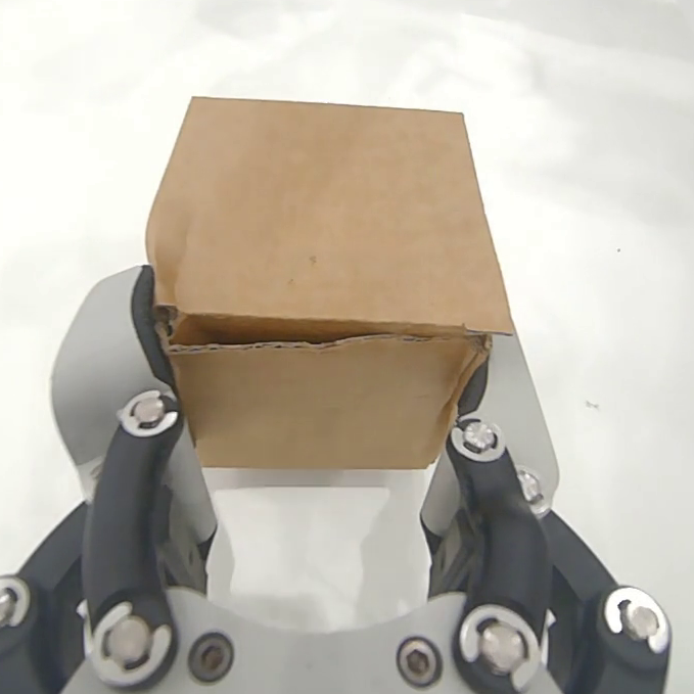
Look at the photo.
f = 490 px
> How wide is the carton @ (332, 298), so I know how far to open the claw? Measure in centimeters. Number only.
7.5
